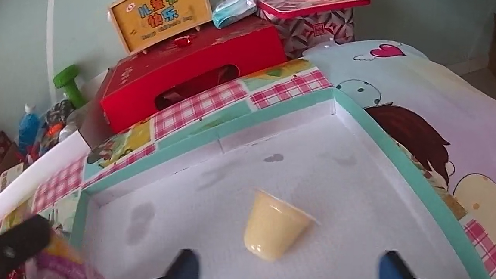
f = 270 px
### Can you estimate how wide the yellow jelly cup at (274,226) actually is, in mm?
Roughly 36 millimetres

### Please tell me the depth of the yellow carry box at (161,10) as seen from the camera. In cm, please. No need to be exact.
Roughly 42 centimetres

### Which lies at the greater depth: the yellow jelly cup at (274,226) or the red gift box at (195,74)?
The red gift box

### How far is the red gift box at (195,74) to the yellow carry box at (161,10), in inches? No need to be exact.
Roughly 8 inches

